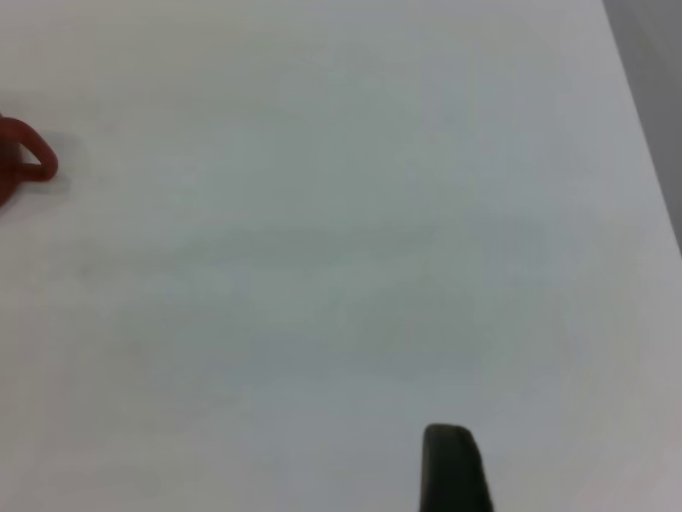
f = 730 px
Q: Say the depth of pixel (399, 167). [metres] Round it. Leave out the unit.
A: 0.60
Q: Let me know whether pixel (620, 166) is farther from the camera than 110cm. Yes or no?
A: no
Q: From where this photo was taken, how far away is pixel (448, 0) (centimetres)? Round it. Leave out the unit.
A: 69
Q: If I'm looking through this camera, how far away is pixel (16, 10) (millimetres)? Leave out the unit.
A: 680
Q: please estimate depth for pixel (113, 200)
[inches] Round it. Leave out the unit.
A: 23
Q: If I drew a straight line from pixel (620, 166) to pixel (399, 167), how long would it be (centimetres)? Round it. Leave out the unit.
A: 18
